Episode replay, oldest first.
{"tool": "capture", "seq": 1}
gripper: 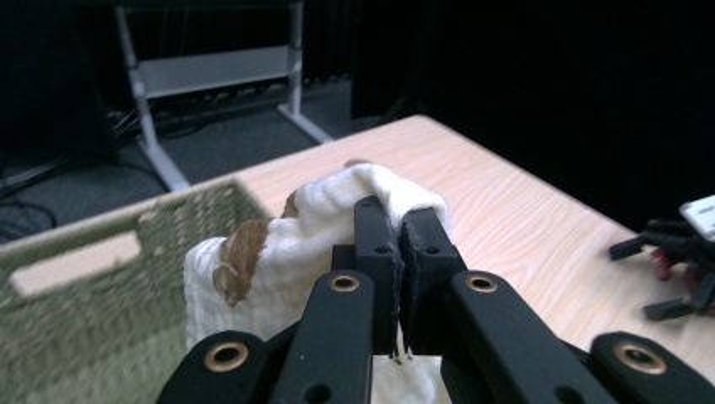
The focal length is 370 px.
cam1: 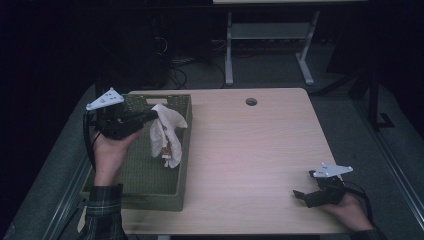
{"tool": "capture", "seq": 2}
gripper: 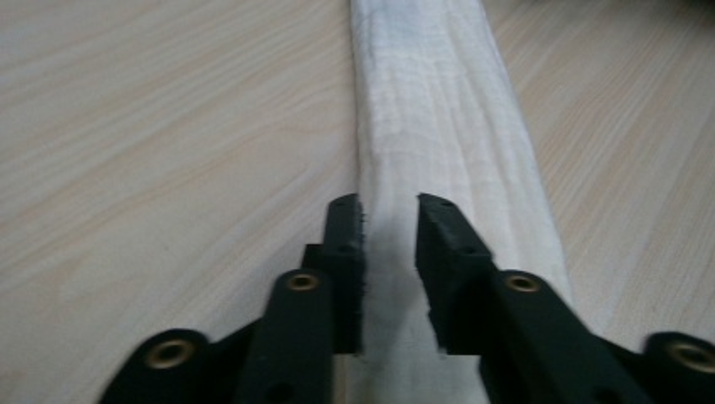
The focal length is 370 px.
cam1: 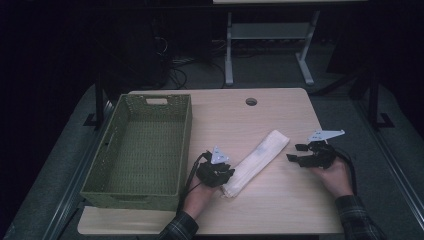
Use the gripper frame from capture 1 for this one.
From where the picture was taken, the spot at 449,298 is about 0.07 m away.
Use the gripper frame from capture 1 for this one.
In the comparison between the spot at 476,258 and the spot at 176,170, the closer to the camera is the spot at 476,258.
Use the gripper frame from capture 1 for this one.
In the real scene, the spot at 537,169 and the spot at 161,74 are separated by 1.61 m, point to point.
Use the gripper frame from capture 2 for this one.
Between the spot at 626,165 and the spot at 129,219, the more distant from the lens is the spot at 626,165.
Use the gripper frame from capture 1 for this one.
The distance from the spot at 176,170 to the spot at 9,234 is 0.59 m.
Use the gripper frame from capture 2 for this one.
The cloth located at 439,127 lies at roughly 0.17 m from the camera.
